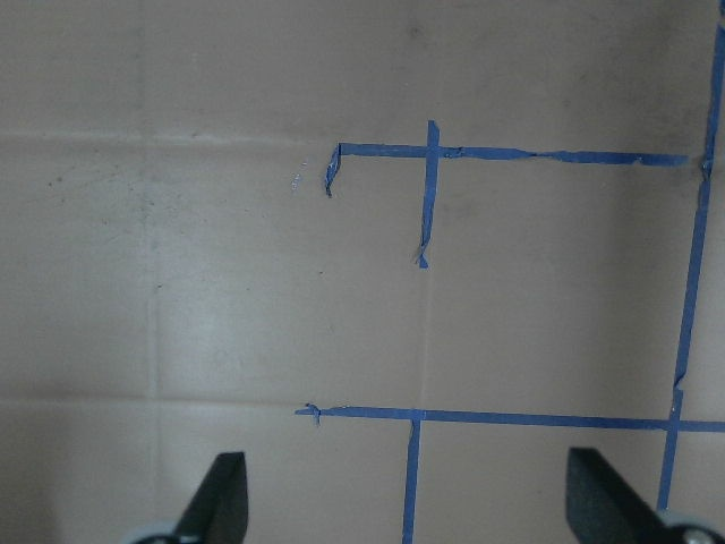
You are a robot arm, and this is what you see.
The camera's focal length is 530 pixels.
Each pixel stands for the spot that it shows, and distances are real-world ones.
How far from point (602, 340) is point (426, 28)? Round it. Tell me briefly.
Straight line: 32 centimeters.
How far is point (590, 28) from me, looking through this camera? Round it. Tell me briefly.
44 centimeters or so.
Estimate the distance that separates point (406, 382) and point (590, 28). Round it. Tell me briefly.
Roughly 35 centimeters.
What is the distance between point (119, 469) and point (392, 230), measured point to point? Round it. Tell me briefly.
Best guess: 35 centimeters.
